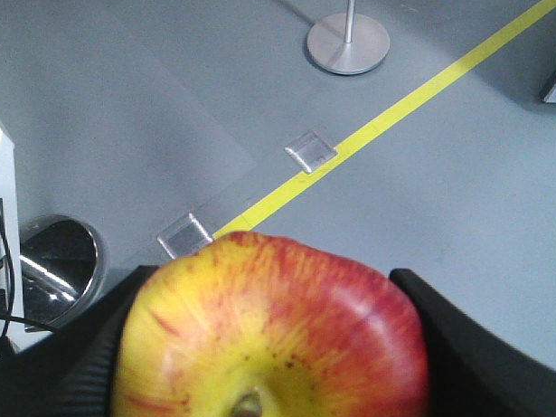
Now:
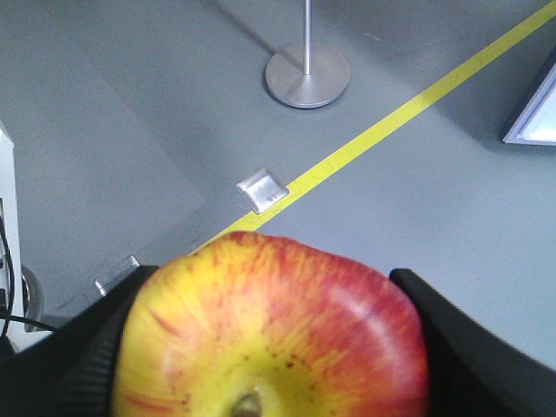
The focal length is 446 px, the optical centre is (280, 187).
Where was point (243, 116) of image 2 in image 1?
[287, 83]
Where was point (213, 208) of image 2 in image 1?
[265, 169]
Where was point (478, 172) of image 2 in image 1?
[520, 131]
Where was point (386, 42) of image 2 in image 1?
[422, 12]
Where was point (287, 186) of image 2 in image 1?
[335, 148]
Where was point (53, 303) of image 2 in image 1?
[119, 257]
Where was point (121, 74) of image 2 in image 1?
[166, 46]
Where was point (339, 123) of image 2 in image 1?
[382, 88]
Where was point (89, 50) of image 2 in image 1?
[132, 24]
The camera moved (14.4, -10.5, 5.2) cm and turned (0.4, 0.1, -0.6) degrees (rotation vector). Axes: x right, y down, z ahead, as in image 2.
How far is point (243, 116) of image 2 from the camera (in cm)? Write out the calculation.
Same point in image 1: (287, 83)
Lens distortion: small
Without the rotation = (287, 83) rotated by (-0.4, -0.1, 0.6) degrees = (287, 86)
Parallax in x = 287 − 243 = 44 px
Pixels from centre = 287 − 280 = 7 px
Depth = (focal length × move right − pixels from centre × move ahead) / parallax = (446 × 14.4 − 7 × 5.2) / 44 = (6422.4 − 36.4) / 44 = 6386 / 44 = 145.1 cm
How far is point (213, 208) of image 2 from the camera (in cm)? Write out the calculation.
Same point in image 1: (265, 169)
Lens distortion: small
Without the rotation = (265, 169) rotated by (-0.4, -0.1, 0.6) degrees = (264, 172)
Parallax in x = 264 − 213 = 51 px
Pixels from centre = 264 − 280 = -16 px
Depth = (focal length × move right − pixels from centre × move ahead) / parallax = (446 × 14.4 − (-16) × 5.2) / 51 = (6422.4 − (-83.2)) / 51 = 6505.6 / 51 = 127.6 cm
